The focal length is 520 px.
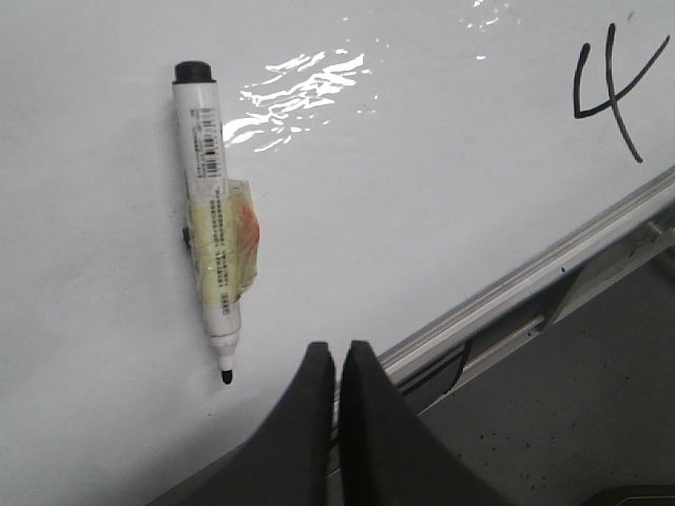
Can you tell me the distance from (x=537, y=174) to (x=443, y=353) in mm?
106

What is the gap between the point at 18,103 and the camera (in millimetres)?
189

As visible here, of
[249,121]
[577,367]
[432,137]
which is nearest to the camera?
[249,121]

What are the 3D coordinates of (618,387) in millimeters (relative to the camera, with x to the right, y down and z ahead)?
(554, 308, 1039)

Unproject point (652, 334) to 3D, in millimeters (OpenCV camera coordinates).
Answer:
(650, 213, 1088)

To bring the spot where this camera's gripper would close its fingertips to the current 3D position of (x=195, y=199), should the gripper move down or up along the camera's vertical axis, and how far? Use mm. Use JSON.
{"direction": "up", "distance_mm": 45}

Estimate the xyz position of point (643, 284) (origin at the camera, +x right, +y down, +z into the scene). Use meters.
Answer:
(0.668, 0.114, 1.149)

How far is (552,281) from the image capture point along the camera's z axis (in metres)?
0.28

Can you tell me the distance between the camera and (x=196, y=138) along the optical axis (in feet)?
0.62

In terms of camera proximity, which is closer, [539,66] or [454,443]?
[539,66]

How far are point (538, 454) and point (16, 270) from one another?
101.7 centimetres

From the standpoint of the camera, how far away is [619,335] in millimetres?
1093

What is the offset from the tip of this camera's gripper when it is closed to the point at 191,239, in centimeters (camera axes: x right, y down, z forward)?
(-5.7, -3.0, 8.8)

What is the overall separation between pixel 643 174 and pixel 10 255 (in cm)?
31.4

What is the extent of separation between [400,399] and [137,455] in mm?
196

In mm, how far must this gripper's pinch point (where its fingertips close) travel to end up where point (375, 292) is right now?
143

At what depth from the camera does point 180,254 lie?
22.2 cm

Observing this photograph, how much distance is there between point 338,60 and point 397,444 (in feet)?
0.59

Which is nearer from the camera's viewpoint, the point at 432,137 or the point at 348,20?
the point at 348,20

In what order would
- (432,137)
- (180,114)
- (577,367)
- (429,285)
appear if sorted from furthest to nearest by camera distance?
1. (577,367)
2. (429,285)
3. (432,137)
4. (180,114)

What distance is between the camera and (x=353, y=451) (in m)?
0.09

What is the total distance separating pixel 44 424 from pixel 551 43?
0.945 feet

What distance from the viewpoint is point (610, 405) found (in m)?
1.02

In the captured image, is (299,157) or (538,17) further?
(538,17)

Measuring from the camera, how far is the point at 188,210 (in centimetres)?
20.1

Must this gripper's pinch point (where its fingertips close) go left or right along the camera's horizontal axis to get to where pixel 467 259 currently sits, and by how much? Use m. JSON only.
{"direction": "right", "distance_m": 0.068}

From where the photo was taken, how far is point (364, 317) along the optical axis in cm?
25.9
